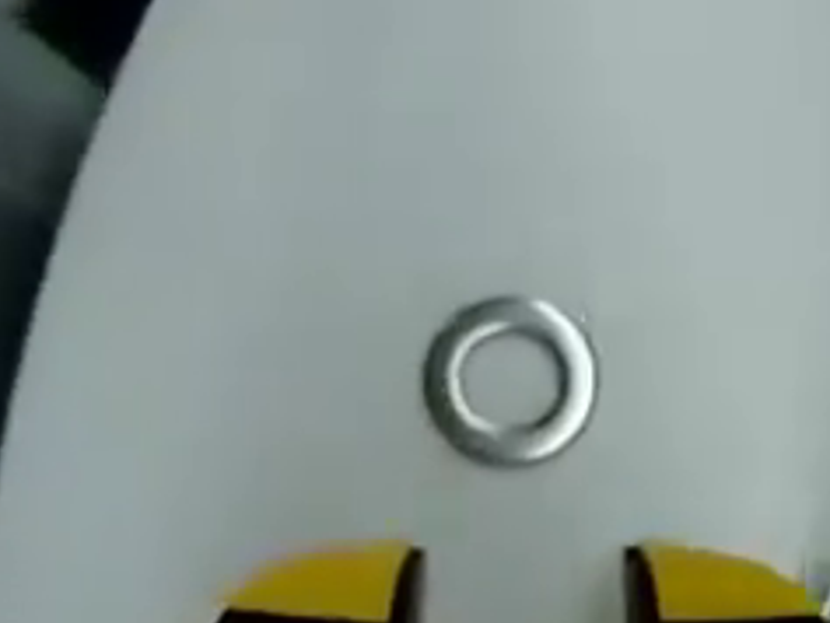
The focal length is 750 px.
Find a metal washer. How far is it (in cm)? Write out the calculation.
Position in the image: (506, 316)
Edges: (425, 381), (593, 381)
Size in the image = 593 - 425 = 168 px
True size ≈ 3.6 cm
Distance = focal length · true size / size in the image = 750 · 3.6 / 168 = 16.1 cm
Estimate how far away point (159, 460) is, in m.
0.149
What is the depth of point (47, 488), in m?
0.146
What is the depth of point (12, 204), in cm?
18.9
